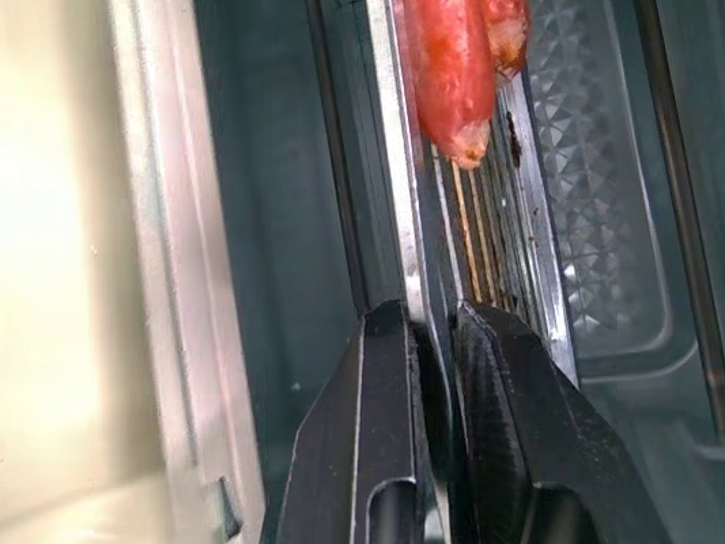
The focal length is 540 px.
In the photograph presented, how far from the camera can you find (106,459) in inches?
5.74

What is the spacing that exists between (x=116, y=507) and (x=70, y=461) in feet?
0.058

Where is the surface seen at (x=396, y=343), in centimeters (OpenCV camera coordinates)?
(0.5, 1.0, 7.8)

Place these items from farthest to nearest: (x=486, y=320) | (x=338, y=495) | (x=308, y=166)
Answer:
(x=308, y=166) → (x=486, y=320) → (x=338, y=495)

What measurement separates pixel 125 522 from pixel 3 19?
5.74 inches

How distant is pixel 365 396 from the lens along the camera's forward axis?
68mm

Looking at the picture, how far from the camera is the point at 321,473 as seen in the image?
6.1 centimetres

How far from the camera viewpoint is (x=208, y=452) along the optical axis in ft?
0.404

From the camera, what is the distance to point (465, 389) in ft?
0.264

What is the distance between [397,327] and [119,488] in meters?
0.107

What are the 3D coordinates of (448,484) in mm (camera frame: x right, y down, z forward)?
(12, 31, 77)

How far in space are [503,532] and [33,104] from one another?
0.538 ft

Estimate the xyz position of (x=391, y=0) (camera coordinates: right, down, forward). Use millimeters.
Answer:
(5, -50, 101)

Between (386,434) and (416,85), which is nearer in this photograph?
(386,434)

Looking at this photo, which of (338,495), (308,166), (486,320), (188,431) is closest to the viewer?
(338,495)

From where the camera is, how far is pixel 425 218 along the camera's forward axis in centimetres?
9.1

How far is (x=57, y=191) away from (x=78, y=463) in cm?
7.7

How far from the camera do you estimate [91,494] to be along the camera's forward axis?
0.465ft

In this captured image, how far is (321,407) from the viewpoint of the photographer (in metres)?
0.070

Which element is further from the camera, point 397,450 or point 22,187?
point 22,187

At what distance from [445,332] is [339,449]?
0.099ft

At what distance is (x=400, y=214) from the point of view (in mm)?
90

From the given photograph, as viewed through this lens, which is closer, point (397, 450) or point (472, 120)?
point (397, 450)
